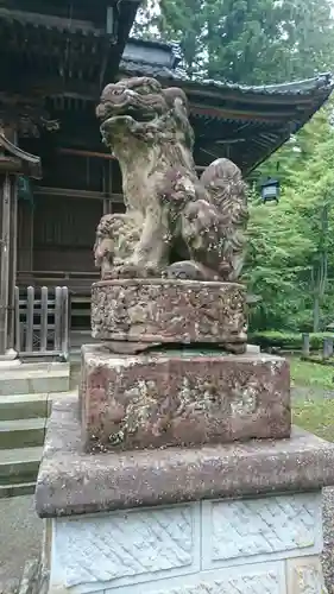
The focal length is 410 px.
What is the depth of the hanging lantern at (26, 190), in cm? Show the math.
Endpoints: (20, 176), (31, 204)
Physical size ≈ 38.4 cm
Size in the image = √((31 − 20)² + (204 − 176)²) = 30 px
Distance from the camera = focal length × physical size / size in the image = 410 × 38.4 / 30 = 524.8 cm
